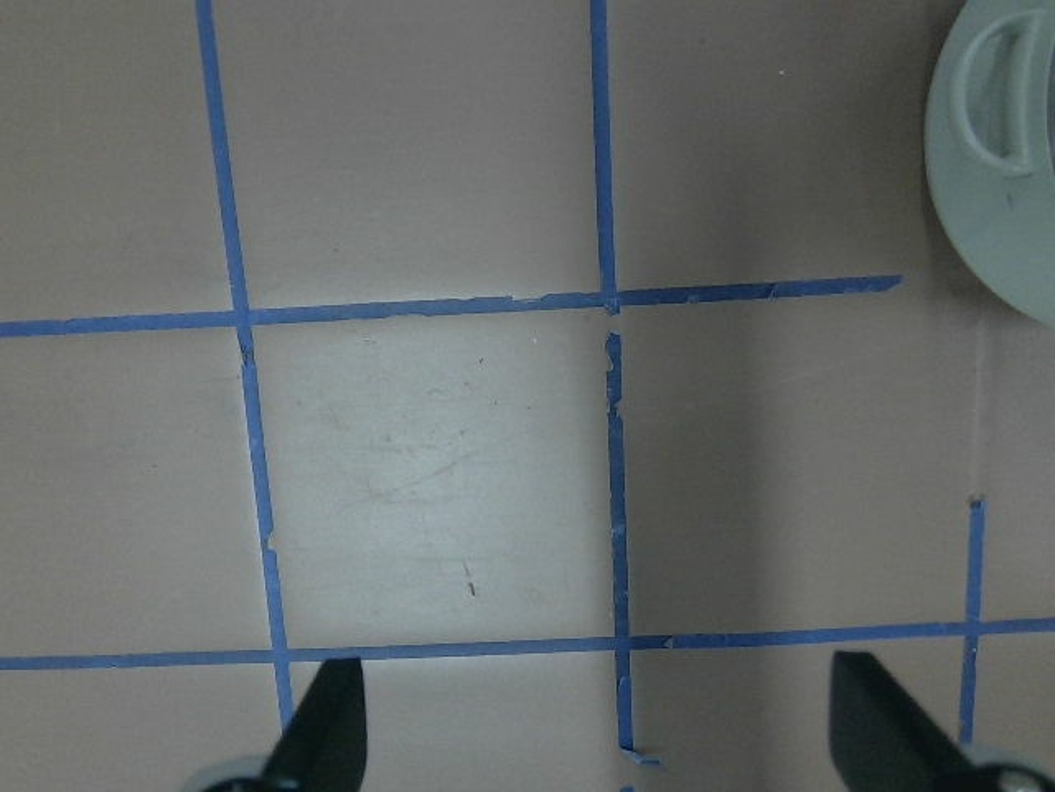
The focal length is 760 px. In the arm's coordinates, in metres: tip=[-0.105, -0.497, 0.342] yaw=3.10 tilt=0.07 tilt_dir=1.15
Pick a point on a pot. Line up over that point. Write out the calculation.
Pot: at (1009, 182)
Spot straight below the gripper: (564, 397)
Offset right in the image ≈ 0.214 m
Offset up in the image ≈ 0.124 m
Image right, in the arm's axes = (cos(yaw), sin(yaw)) = (cos(3.10), sin(3.10)) = (-0.999, 0.042)
Image up, in the arm's axes = (-sin(yaw), cos(yaw)) = (-0.042, -0.999)
Move = offset right · image right + offset up · image up = 0.214 · (-0.999, 0.042) + 0.124 · (-0.042, -0.999) = (-0.219, -0.115) m
Goal = tip + move = (-0.105, -0.497) + (-0.219, -0.115) = (-0.324, -0.612) m
Length of the move = √((-0.219)² + (-0.115)²) = 0.247 m
Lined up before the move (within 0.02 m)? 0.247 ≥ 0.02, so no
